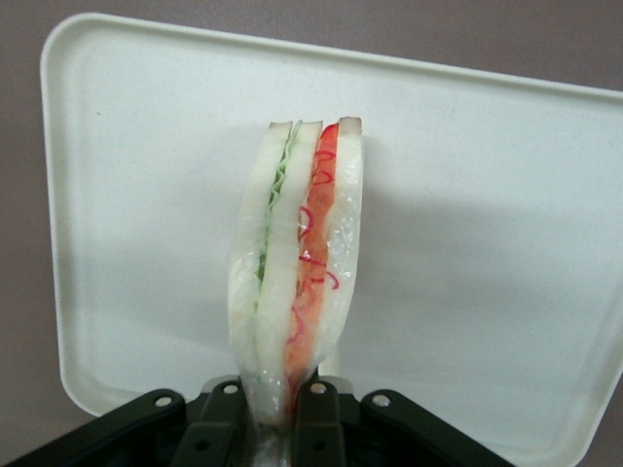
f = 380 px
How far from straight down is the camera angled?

About 16 degrees.

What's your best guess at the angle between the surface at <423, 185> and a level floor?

About 0 degrees.

